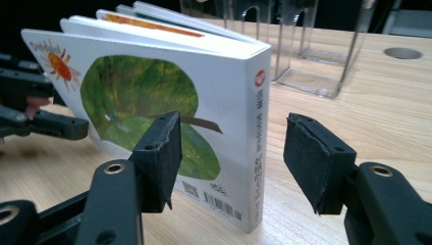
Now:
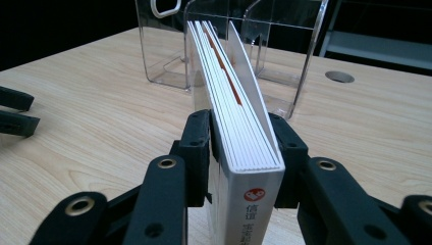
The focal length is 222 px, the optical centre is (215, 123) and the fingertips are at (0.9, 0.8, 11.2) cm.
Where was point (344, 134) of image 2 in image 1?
[404, 112]
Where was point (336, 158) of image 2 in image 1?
[392, 139]
